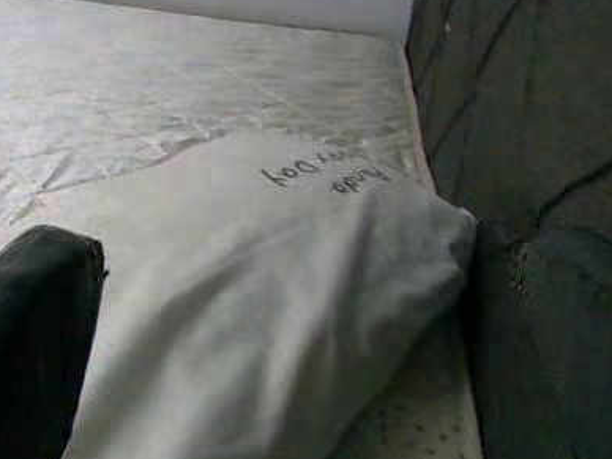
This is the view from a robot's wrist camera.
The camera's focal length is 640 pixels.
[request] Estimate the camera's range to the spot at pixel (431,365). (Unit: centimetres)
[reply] Roughly 58.6 centimetres.
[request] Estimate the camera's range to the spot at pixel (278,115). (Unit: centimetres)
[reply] Roughly 99.6 centimetres.
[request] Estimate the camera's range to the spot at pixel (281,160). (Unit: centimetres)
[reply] Roughly 56.8 centimetres.
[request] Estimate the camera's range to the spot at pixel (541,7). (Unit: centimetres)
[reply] Roughly 53.8 centimetres.
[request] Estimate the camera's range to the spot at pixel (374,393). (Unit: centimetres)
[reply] Roughly 49.3 centimetres.
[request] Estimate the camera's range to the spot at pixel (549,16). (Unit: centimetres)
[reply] Roughly 51.9 centimetres.
